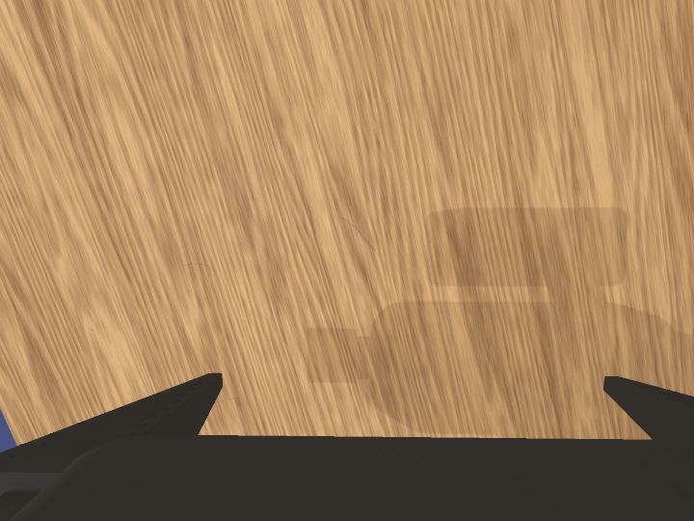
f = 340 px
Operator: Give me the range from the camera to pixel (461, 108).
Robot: Roughly 142 millimeters
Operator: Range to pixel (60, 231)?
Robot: Roughly 154 millimeters
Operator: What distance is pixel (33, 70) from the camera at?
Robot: Roughly 144 millimeters
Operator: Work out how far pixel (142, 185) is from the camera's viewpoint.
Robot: Roughly 150 millimeters
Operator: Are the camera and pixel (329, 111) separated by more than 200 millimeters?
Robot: No
